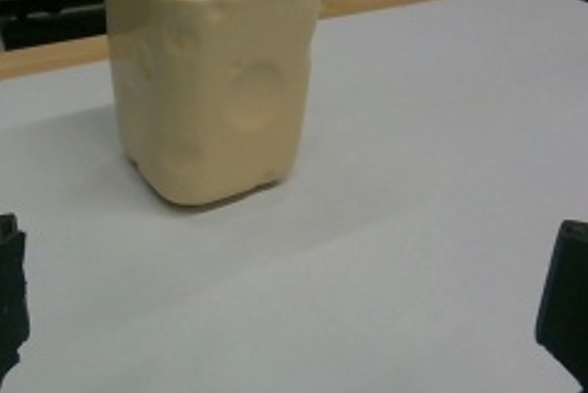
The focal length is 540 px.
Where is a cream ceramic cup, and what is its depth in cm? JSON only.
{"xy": [208, 43], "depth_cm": 21.8}
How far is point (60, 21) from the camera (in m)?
2.06
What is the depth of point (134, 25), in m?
0.23
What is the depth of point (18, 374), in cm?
20.3
